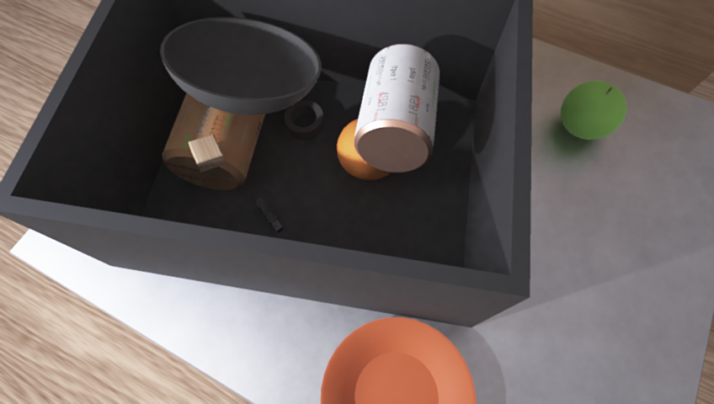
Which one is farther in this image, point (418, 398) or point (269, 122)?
point (269, 122)

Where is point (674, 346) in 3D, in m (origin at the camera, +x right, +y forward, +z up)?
(0.323, 0.430, -0.147)

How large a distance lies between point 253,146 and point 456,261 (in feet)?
0.860

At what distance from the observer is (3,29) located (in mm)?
1631

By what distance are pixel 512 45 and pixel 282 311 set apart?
1.141ft

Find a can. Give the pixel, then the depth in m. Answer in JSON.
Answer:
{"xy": [398, 109], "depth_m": 0.370}

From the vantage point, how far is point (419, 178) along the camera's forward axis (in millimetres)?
506

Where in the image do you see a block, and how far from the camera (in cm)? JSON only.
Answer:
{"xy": [206, 152], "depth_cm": 40.0}

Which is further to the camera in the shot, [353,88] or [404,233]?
[353,88]

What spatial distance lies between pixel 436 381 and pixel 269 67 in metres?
0.376

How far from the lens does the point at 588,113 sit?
18.85 inches

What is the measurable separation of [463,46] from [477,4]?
0.188ft

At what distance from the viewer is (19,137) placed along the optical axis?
4.713 ft

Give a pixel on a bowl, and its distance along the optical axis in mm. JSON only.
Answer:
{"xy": [241, 64], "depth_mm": 469}

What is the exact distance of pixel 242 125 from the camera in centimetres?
45.8

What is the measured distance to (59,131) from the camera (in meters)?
0.357

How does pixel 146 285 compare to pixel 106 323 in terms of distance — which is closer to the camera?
pixel 146 285

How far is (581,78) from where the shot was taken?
1.849 feet

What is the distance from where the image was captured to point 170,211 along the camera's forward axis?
1.621 ft

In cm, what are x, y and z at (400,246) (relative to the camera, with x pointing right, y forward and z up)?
(4.9, 47.3, -5.0)
